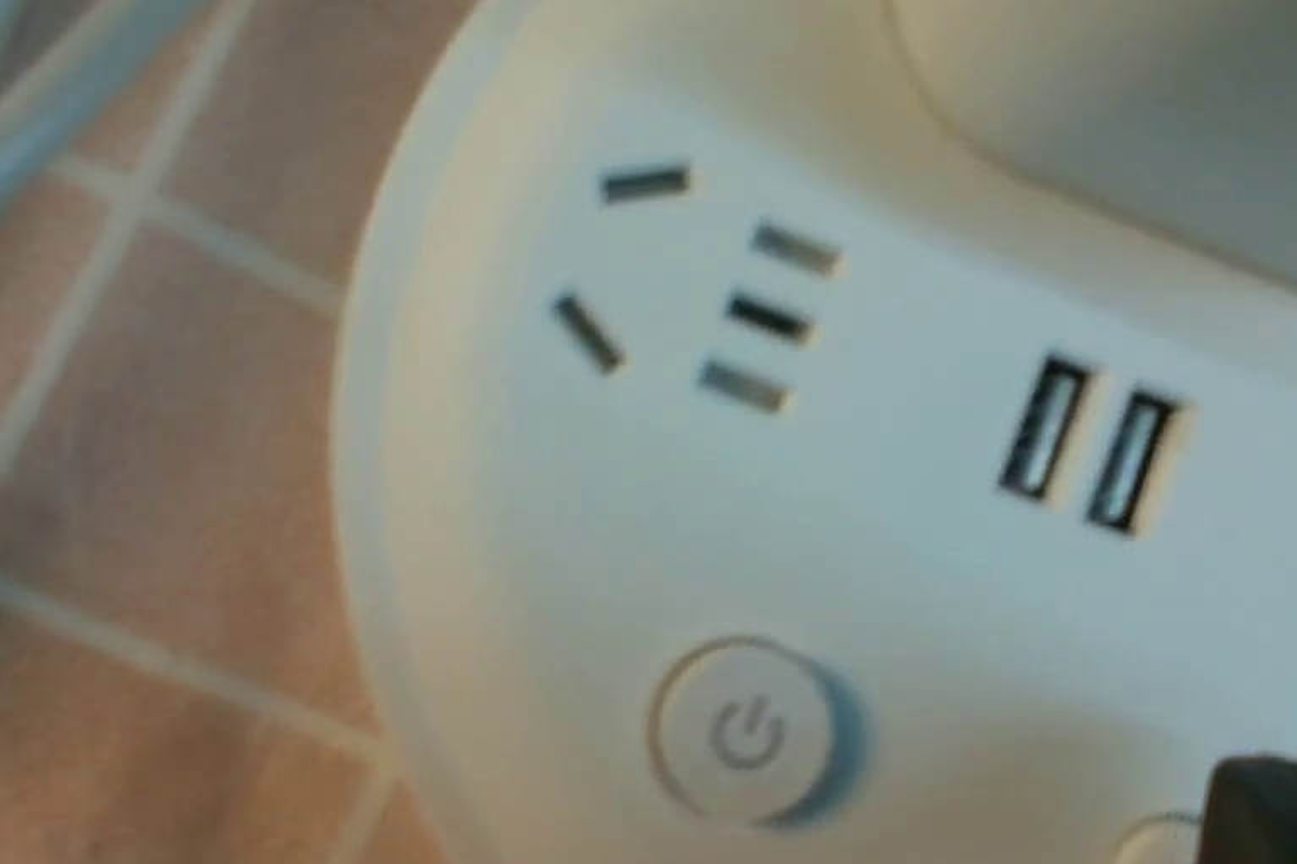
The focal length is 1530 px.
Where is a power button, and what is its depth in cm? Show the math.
Position in the image: (743, 722)
Opposite edges: (651, 732), (834, 732)
Size in pixels = 834 - 651 = 183 px
True size ≈ 1.5 cm
Distance from the camera = focal length * true size / size in pixels = 1530 * 1.5 / 183 = 12.5 cm
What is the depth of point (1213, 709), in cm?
13.7
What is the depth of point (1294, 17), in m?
0.090
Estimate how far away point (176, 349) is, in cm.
15.1
